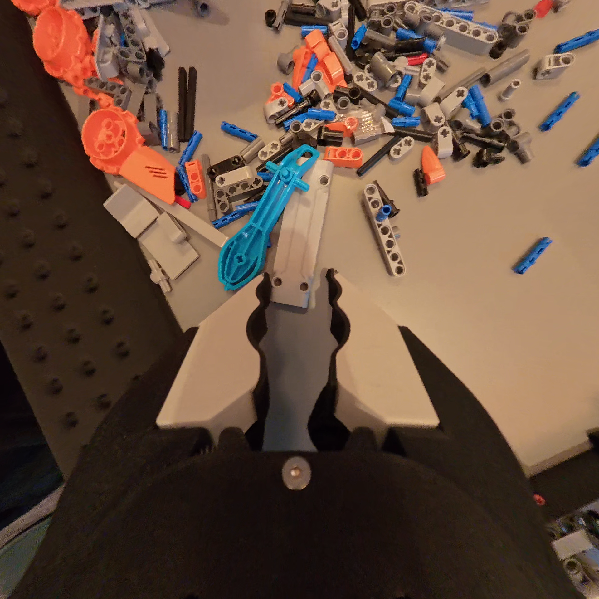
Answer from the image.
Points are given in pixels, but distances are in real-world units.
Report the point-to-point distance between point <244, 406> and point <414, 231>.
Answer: About 137 mm.
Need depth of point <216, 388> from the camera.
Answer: About 70 mm.
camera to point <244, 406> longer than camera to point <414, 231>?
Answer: No.
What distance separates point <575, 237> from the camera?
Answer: About 142 mm.
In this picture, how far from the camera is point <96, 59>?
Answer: About 151 mm.
